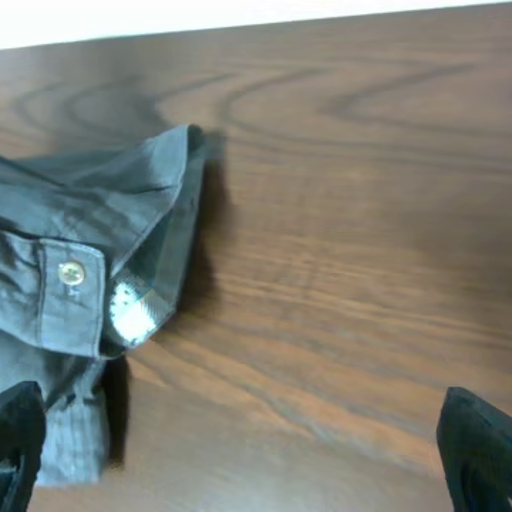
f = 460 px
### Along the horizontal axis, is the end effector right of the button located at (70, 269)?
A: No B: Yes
B

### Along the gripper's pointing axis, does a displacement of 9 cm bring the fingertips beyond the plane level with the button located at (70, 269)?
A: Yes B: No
B

